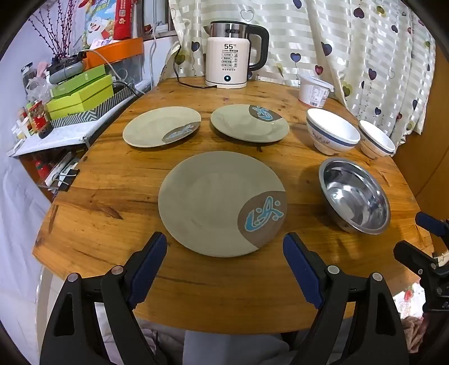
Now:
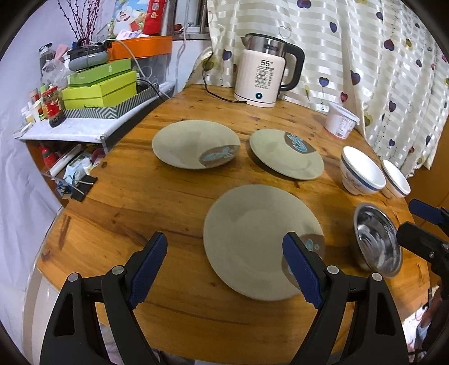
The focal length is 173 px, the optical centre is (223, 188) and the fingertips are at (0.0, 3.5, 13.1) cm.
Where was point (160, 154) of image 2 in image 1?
[129, 140]
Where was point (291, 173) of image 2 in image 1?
[253, 139]
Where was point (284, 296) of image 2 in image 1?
[246, 251]
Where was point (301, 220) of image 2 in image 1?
[261, 180]
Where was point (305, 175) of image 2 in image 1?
[267, 139]
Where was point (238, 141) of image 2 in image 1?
[200, 118]
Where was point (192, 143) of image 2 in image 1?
[157, 127]
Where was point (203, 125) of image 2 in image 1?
[168, 110]
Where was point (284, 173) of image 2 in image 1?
[246, 140]
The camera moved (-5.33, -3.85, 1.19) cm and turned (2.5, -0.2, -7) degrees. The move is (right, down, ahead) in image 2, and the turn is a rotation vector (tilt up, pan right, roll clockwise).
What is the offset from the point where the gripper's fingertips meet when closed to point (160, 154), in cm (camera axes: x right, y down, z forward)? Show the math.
In image 1: (129, 140)
Lens distortion: too large to triangulate
Depth ~ 25.0 cm
Right of the camera ~ -9.6 cm
Down from the camera ~ -5.2 cm
Offset = (right, down, depth) - fingertips = (-9.6, -5.2, 25.0) - (0.0, 3.5, 13.1) = (-9.6, -8.7, 11.9) cm
Between the fingers? no
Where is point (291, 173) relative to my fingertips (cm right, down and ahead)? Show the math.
In image 1: (253, 139)
Lens distortion: too large to triangulate
Depth ~ 26.6 cm
Right of the camera ~ 11.1 cm
Down from the camera ~ -2.5 cm
Offset = (right, down, depth) - fingertips = (11.1, -2.5, 26.6) - (0.0, 3.5, 13.1) = (11.1, -6.0, 13.5) cm
Between the fingers? no
